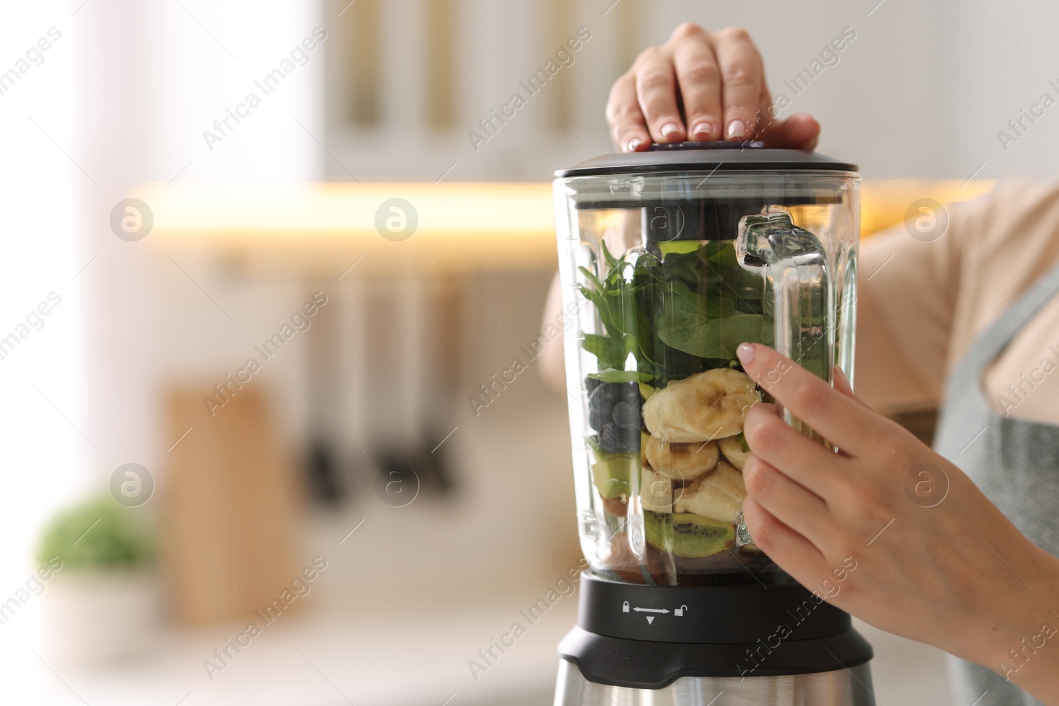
will need to grip the white flower pot, how wide is it
Report lengths in inches.

4.5

Give me the longest visible dimension of the banana slice at <701, 407>. Report lengths in inches.

2.2

Planning a pinch grasp on the blender jar handle: how wide is it? Report lengths in inches.

1.1

What length does the black blender lid have? Report lengths in inches.

5.8

